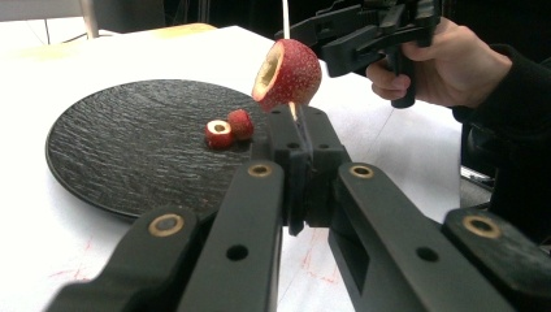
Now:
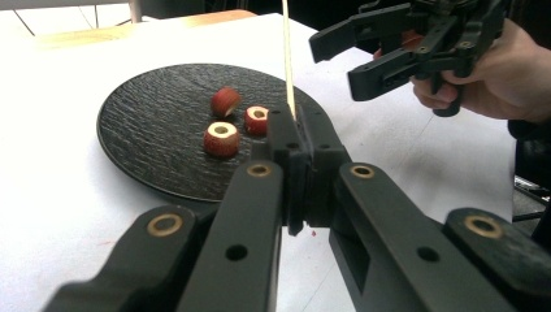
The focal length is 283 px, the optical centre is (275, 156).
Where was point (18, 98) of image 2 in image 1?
out of view
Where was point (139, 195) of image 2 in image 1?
[95, 219]
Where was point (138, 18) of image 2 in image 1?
[94, 33]
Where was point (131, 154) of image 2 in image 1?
[85, 177]
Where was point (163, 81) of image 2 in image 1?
[118, 99]
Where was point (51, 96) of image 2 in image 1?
out of view
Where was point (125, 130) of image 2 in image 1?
[78, 152]
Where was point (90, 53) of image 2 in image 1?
[37, 73]
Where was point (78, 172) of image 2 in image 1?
[26, 200]
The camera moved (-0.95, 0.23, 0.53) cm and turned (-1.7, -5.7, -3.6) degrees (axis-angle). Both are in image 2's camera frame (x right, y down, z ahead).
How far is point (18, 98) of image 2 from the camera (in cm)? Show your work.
In image 1: out of view, so can't triangulate
Depth ≈ 26.1 cm
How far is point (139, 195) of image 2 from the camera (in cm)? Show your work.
In image 1: (95, 219)
Lens distortion: small
With the camera's turn undone = (95, 219) rotated by (1.7, 5.7, 3.6) degrees = (130, 197)
Disparity in x = 130 - 139 = -9 px, too small to triangulate
Depth ≈ 20.6 cm
